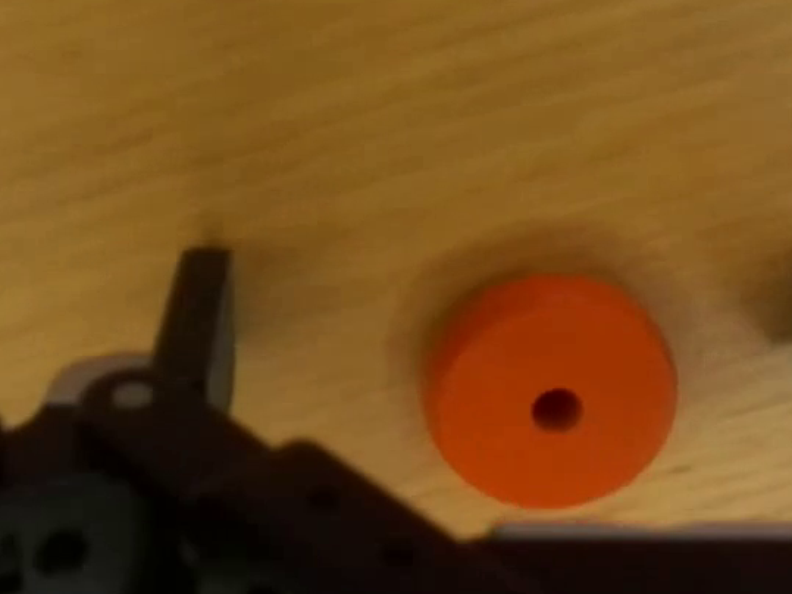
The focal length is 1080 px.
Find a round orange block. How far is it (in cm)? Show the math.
Location: (548, 399)
Edge pixels: (425, 391), (676, 391)
Size in pixels = 676 − 425 = 251 px
Actual size ≈ 3.7 cm
Depth = focal length × actual size / size in pixels = 1080 × 3.7 / 251 = 15.9 cm
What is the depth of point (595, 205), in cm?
16.0
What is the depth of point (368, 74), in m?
0.15
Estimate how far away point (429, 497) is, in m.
0.18
